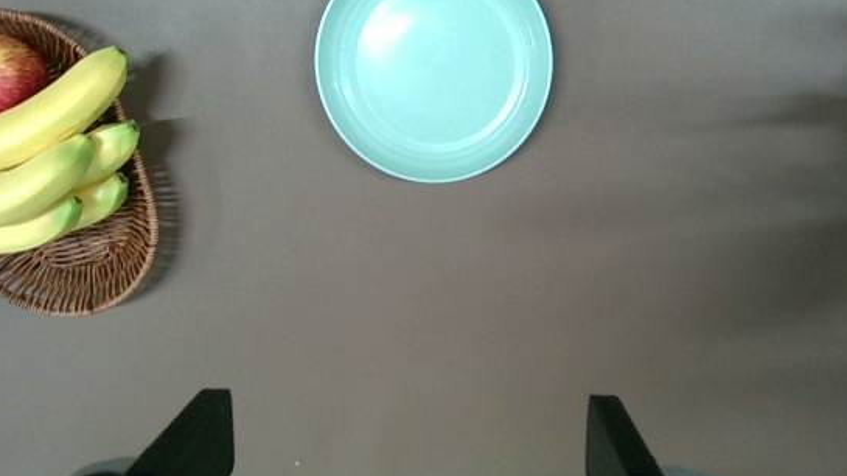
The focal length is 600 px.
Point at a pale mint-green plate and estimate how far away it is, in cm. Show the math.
Location: (434, 59)
Opposite edges: (314, 61), (552, 61)
Size in the image = 552 - 314 = 238 px
Real size ~ 19.9 cm
Distance = focal length * real size / size in the image = 600 * 19.9 / 238 = 50.2 cm
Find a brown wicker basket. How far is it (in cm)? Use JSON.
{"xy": [81, 280], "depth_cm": 57.7}
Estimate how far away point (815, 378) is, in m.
0.597
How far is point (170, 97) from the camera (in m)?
0.541
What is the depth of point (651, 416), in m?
0.613
